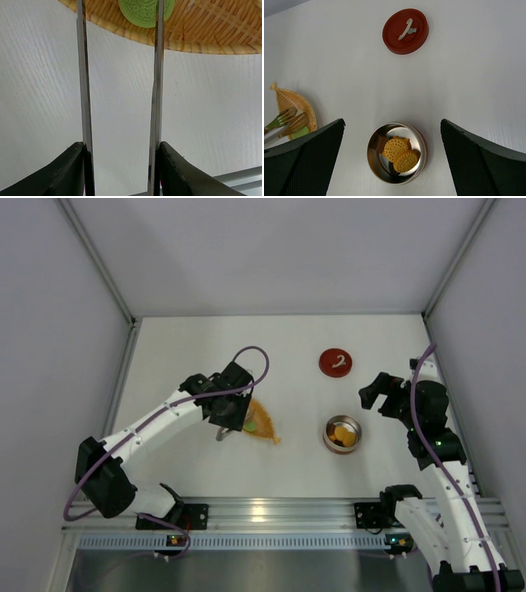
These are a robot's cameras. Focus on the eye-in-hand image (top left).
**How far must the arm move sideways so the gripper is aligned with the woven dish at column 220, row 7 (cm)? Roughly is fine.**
Right 8 cm.

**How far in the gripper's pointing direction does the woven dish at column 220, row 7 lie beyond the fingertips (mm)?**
Around 121 mm.

